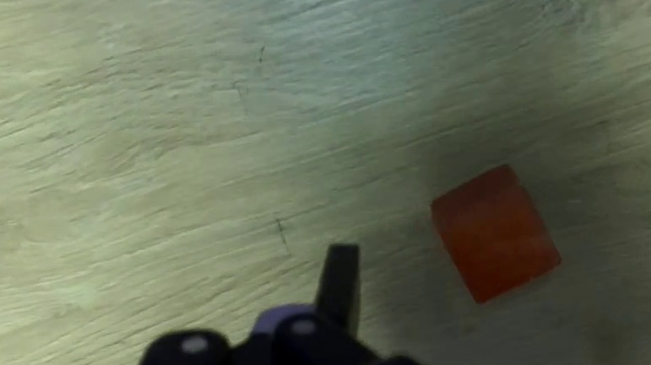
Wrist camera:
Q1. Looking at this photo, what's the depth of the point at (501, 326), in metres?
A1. roughly 0.287 metres

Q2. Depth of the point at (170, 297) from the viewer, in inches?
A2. roughly 11.9 inches

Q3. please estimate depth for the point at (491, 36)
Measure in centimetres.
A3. roughly 26.1 centimetres

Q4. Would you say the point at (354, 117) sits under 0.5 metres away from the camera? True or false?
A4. true

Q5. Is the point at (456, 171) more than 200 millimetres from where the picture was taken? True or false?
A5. true

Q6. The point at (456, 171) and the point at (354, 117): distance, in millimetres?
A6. roughly 52 millimetres

